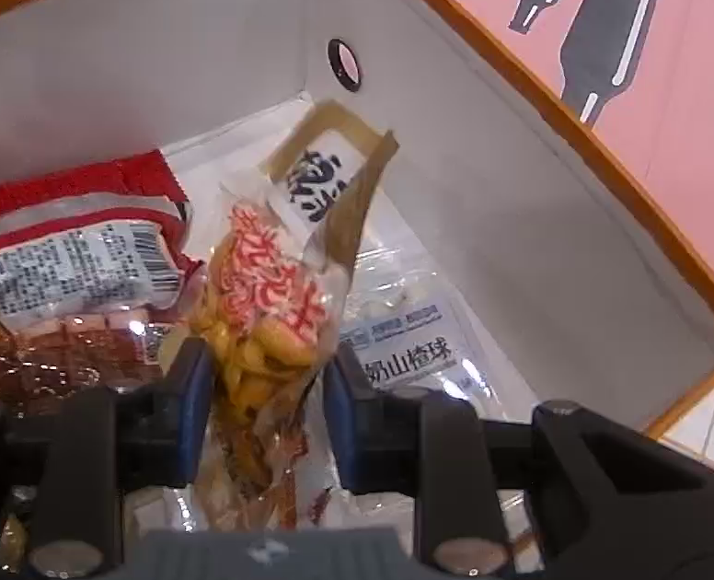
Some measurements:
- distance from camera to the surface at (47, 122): 8.8 inches
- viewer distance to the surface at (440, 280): 10.9 inches
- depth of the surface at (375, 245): 11.1 inches
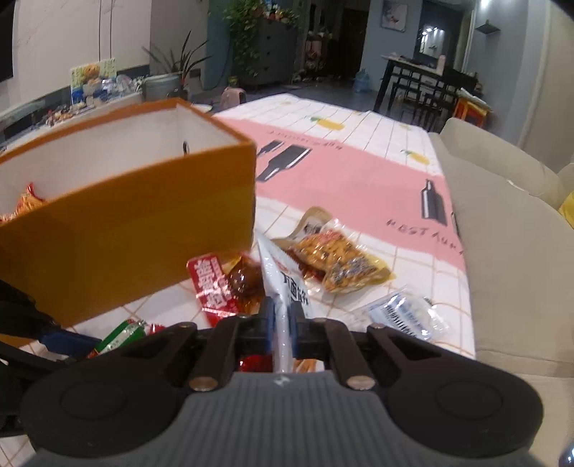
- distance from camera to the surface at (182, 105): 12.1 inches
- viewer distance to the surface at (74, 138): 9.8 inches
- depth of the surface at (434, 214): 14.5 inches
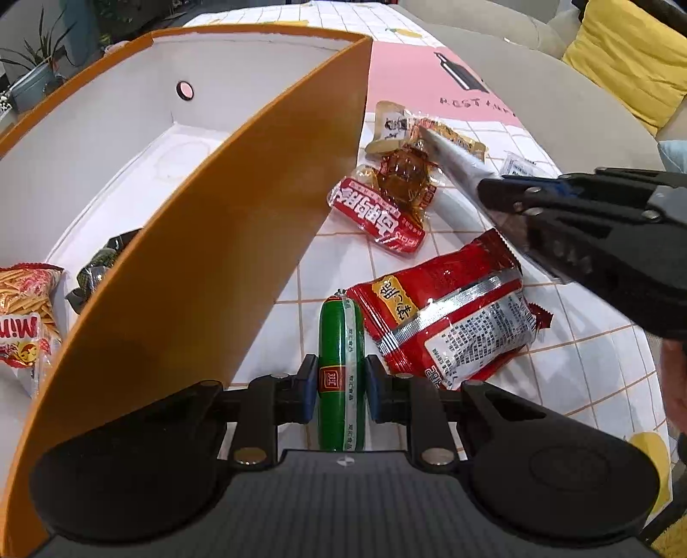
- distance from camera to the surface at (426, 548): 1.4 inches
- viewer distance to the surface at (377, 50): 16.8 inches
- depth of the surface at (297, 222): 6.8 inches
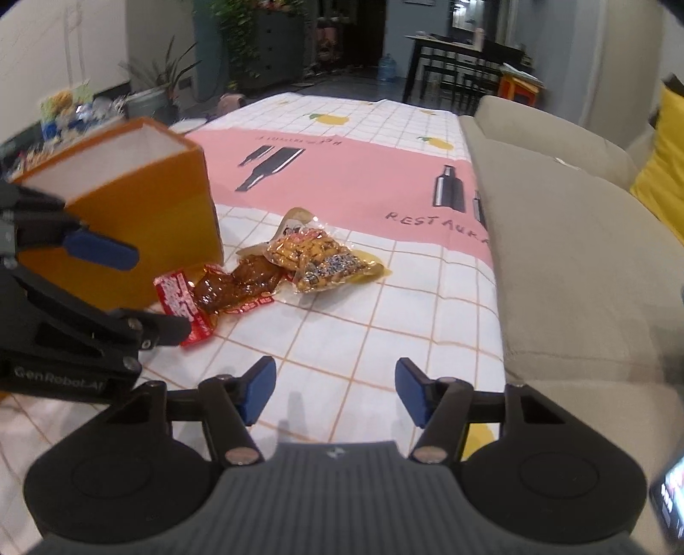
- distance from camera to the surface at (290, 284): 10.6 inches
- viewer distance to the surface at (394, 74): 157.5 inches
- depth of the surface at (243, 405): 3.6 inches
